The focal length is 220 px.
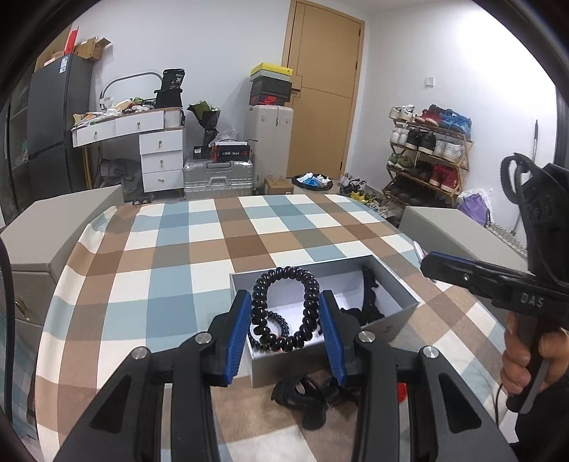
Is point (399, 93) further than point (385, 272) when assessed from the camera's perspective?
Yes

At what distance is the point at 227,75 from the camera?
1.48 metres

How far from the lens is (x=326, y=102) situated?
192.1 cm

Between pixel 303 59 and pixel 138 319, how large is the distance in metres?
2.37

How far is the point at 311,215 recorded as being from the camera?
50.0 centimetres

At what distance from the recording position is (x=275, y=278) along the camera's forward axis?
138 mm

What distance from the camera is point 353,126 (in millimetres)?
2145

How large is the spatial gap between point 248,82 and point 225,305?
205.3 cm

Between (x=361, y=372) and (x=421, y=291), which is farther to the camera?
(x=421, y=291)

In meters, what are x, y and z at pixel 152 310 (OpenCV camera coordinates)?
(-0.161, 0.083, 0.223)

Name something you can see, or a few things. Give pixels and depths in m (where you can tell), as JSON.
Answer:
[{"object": "checked tablecloth", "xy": [171, 249], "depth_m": 0.332}, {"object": "black spiral hair tie", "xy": [285, 309]}, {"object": "open grey box", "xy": [398, 284], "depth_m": 0.225}]

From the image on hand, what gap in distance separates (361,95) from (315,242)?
93.87 inches

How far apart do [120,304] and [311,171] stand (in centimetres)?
231.1

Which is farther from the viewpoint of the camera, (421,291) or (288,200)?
(288,200)

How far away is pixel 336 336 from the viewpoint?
0.262 feet

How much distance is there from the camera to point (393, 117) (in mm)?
1358

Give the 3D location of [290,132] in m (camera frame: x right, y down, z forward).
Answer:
(0.044, -0.850, 1.526)

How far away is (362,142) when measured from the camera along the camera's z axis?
2.13 metres
